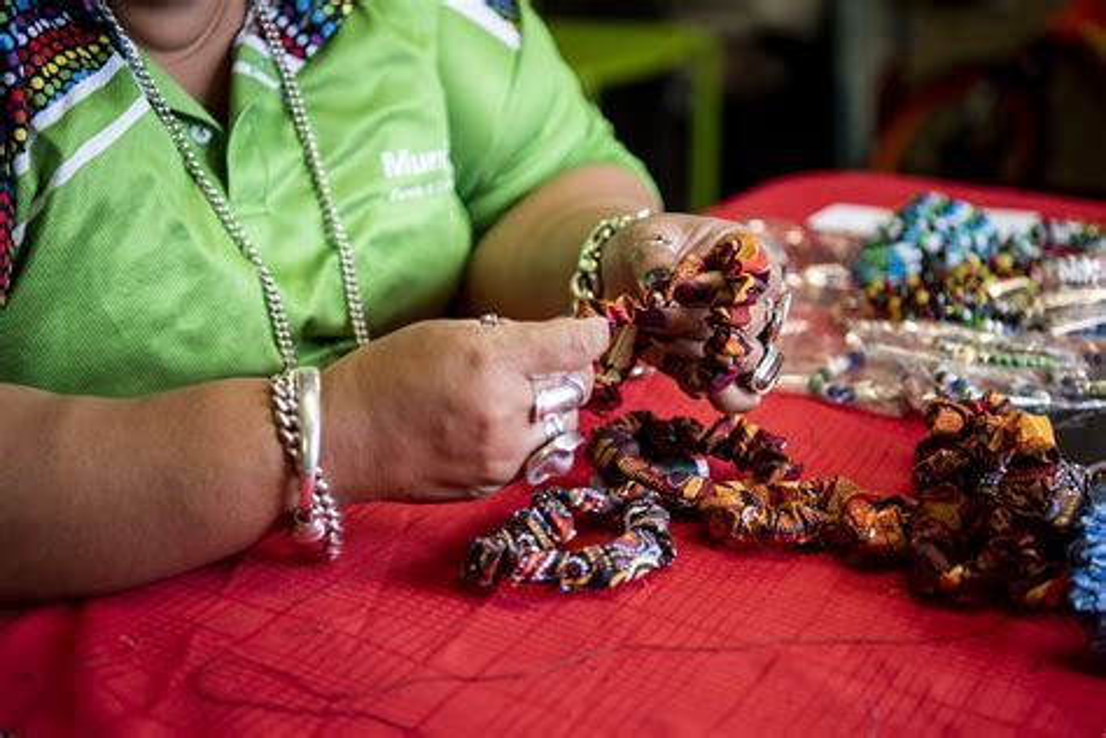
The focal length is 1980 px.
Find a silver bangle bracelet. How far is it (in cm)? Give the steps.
Location: (306, 458)
Edges: (292, 370), (325, 557)
Size in pixels = sqrt((325 - 292)**2 + (557 - 370)**2) = 190 px
Real size ~ 8.5 cm
Distance from the camera = focal length * real size / size in pixels = 1980 * 8.5 / 190 = 88.6 cm
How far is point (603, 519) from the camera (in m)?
0.947
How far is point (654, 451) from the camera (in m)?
1.009
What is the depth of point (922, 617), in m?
0.873
